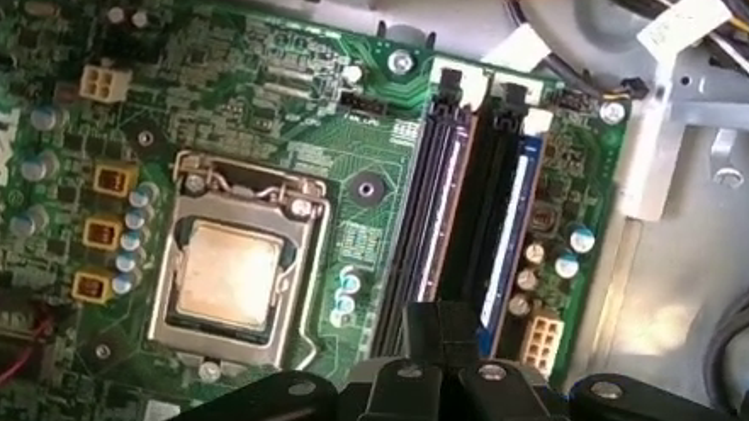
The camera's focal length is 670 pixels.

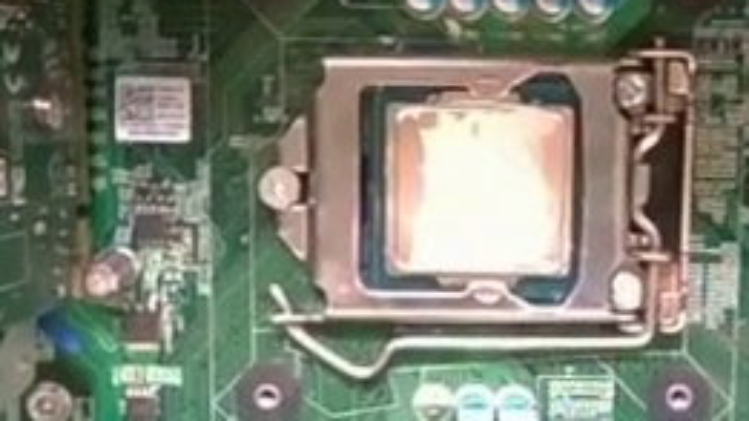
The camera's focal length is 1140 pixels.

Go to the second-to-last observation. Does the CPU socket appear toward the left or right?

left

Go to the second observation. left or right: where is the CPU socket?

right

